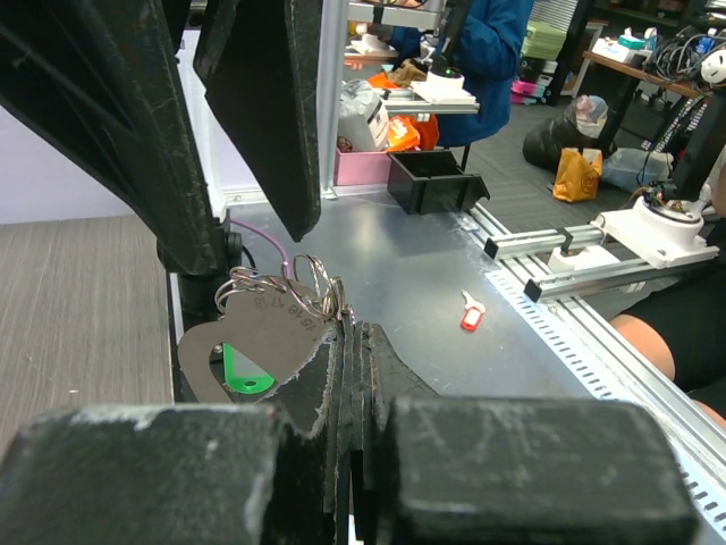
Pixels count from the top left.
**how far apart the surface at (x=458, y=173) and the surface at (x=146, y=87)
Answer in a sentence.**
The vector from the surface at (x=458, y=173) to the surface at (x=146, y=87) has a length of 85.0 centimetres.

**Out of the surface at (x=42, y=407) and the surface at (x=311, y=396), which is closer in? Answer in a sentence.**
Between the surface at (x=42, y=407) and the surface at (x=311, y=396), the one closer to the camera is the surface at (x=311, y=396).

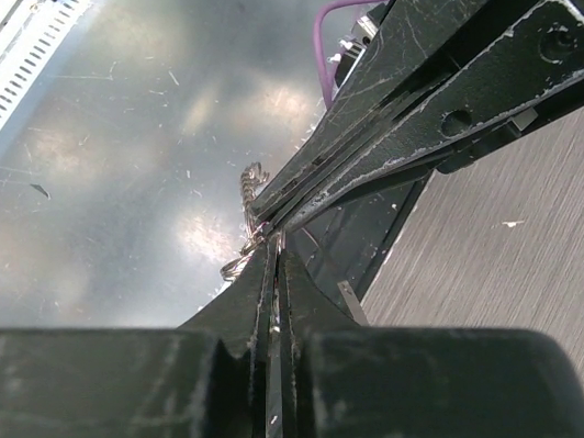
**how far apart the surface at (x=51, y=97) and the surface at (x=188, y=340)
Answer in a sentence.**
The vector from the surface at (x=51, y=97) to the surface at (x=188, y=340) has a length of 58.1 centimetres.

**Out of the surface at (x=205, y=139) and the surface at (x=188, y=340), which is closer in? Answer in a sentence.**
Between the surface at (x=205, y=139) and the surface at (x=188, y=340), the one closer to the camera is the surface at (x=188, y=340).

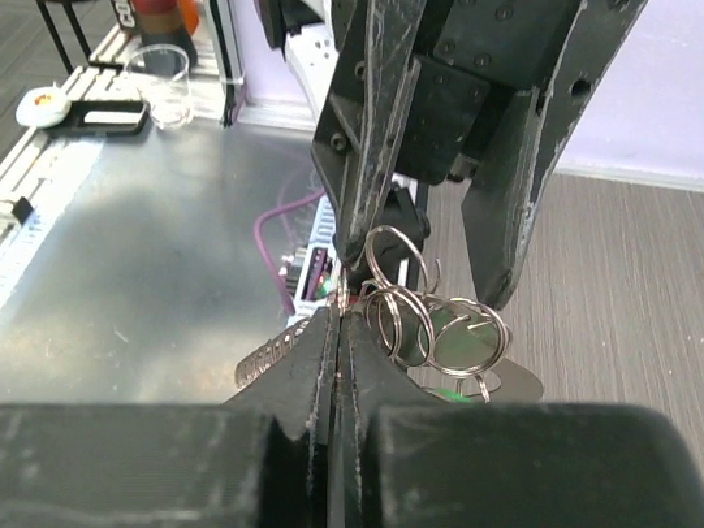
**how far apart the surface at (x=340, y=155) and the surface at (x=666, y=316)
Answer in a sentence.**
The vector from the surface at (x=340, y=155) to the surface at (x=666, y=316) has a length of 55.4 centimetres.

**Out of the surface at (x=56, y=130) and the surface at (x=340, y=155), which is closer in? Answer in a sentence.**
Between the surface at (x=56, y=130) and the surface at (x=340, y=155), the one closer to the camera is the surface at (x=340, y=155).

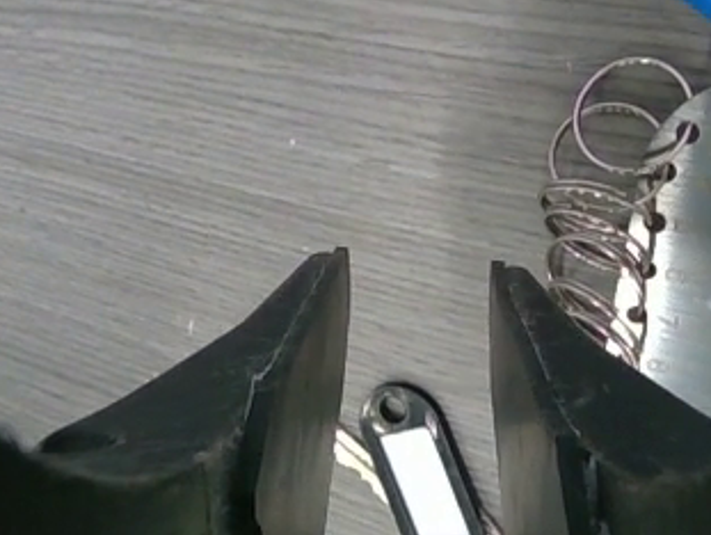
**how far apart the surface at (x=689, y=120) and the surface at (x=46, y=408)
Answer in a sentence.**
The vector from the surface at (x=689, y=120) to the surface at (x=46, y=408) has a length of 20.5 centimetres.

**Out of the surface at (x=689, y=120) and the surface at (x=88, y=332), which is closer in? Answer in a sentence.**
Between the surface at (x=689, y=120) and the surface at (x=88, y=332), the one closer to the camera is the surface at (x=689, y=120).

